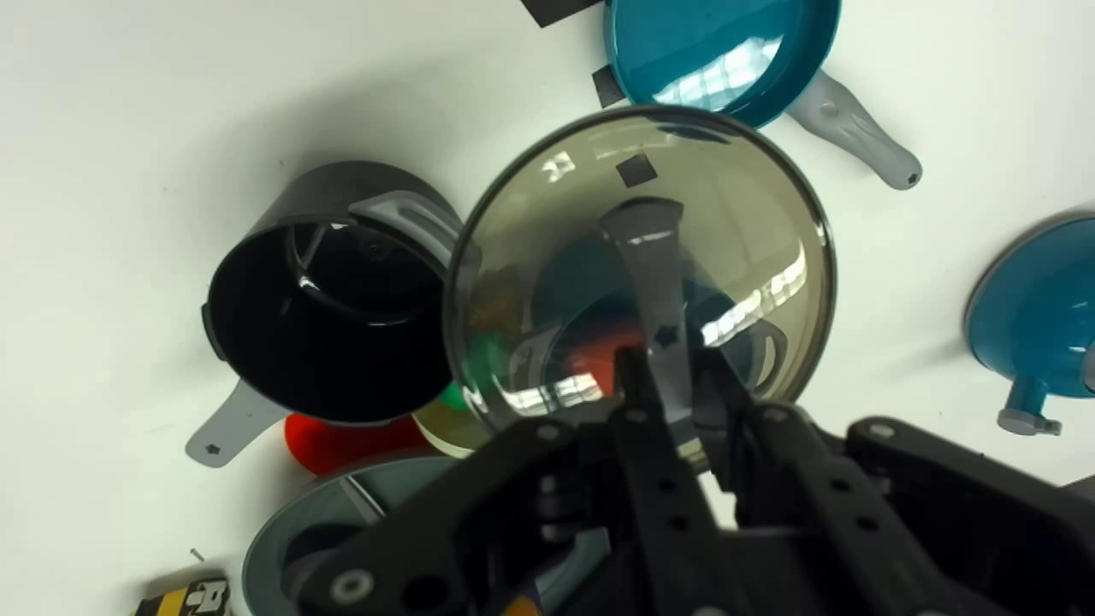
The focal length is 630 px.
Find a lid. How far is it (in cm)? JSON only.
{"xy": [644, 236], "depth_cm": 16.9}
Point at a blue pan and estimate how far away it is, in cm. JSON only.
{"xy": [724, 56], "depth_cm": 32.5}
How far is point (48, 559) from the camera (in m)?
0.43
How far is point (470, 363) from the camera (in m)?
0.18
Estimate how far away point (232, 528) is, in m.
0.44
